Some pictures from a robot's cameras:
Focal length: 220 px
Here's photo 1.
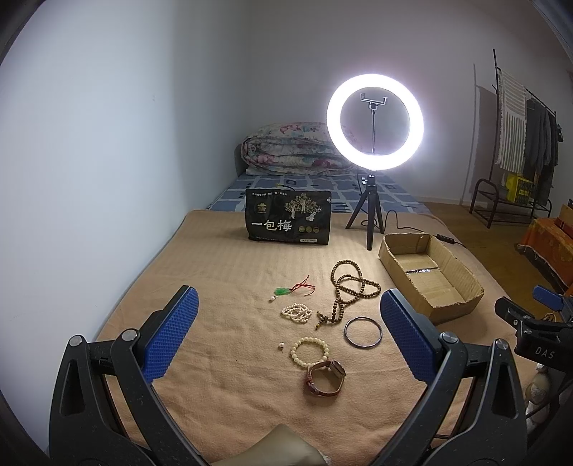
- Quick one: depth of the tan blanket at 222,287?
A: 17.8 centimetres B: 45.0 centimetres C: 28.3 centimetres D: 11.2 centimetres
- B
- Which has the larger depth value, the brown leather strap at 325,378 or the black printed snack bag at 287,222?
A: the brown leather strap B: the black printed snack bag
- B
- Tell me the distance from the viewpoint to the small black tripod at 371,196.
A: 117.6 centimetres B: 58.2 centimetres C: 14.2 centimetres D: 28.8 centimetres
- B
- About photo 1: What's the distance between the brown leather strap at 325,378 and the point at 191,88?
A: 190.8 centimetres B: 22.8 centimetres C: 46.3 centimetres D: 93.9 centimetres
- D
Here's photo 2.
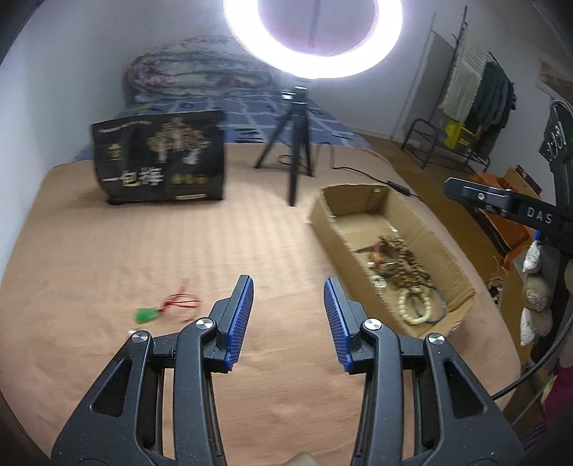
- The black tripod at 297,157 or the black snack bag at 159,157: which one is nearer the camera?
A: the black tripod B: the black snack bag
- B
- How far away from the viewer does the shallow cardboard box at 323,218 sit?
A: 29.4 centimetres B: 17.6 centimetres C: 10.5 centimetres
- A
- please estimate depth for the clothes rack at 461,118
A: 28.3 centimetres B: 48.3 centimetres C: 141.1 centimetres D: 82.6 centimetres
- C
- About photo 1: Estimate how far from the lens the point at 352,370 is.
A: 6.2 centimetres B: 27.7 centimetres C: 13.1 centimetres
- B
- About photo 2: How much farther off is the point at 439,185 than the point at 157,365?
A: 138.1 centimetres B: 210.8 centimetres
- A
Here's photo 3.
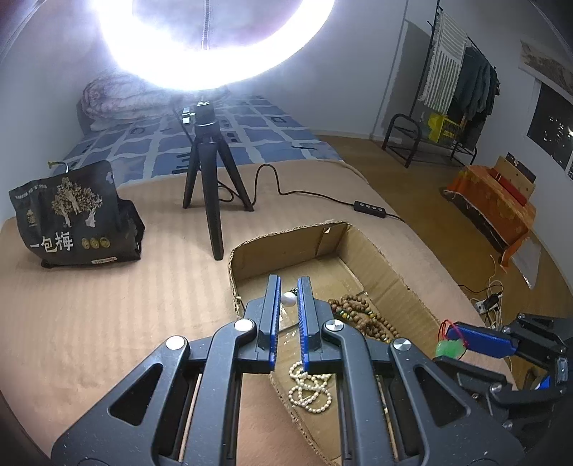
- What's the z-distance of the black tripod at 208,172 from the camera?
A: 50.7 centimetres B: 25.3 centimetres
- B
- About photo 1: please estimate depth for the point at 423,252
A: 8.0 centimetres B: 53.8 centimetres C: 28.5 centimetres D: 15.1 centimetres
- B
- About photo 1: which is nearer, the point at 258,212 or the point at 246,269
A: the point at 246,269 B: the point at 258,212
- A
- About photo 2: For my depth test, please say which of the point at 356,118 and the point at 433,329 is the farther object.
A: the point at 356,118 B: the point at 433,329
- A
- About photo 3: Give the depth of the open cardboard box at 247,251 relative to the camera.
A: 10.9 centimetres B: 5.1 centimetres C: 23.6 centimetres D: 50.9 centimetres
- C
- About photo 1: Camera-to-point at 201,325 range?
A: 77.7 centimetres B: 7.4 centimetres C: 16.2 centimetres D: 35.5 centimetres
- D
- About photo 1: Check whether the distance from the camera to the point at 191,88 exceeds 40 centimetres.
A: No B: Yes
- B
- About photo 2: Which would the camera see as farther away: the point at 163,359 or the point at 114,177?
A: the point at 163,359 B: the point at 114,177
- B
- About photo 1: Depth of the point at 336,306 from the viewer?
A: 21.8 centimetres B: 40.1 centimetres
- B
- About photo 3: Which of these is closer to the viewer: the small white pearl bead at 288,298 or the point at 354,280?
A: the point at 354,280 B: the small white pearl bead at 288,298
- B
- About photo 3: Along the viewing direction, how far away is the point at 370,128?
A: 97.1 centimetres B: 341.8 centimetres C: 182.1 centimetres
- C
